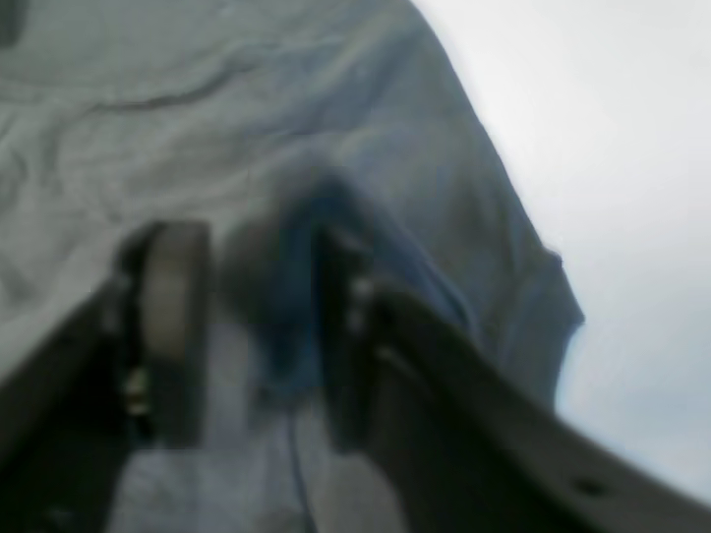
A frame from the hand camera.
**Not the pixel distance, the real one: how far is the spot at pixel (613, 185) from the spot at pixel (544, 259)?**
approx 3.9 cm

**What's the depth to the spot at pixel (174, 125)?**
Maybe 21.8 cm.

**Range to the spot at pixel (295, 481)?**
Roughly 16.9 cm from the viewpoint.

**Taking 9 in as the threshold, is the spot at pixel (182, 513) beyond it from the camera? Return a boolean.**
false

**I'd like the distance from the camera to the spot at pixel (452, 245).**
20.8 cm or so.

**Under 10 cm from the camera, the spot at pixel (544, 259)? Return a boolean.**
false

